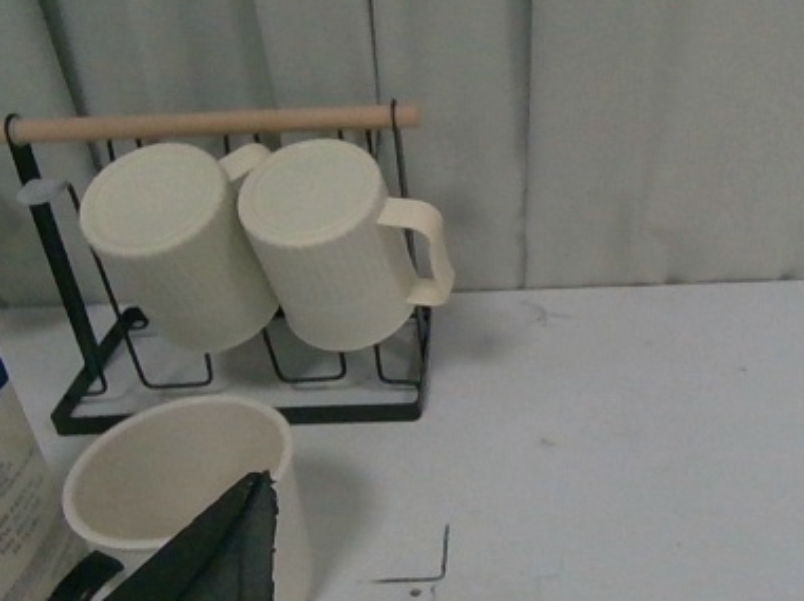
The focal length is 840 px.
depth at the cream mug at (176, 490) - 396 mm.
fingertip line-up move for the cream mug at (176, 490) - Left: 169 mm, then down: 211 mm.
